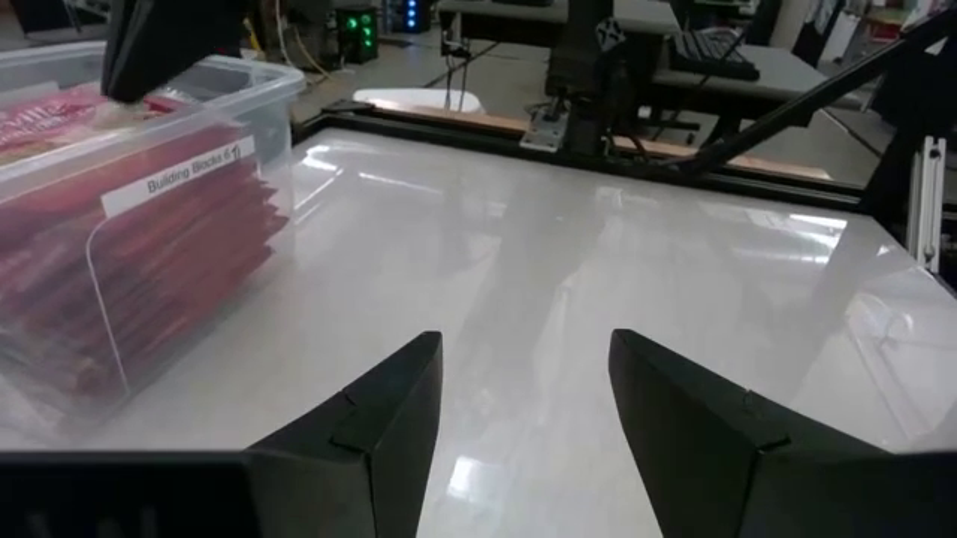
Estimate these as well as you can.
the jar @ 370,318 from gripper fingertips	Not in this picture
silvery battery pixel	Not in this picture
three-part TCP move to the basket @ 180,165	Left by 0.179 m, up by 0.021 m, forward by 0.174 m
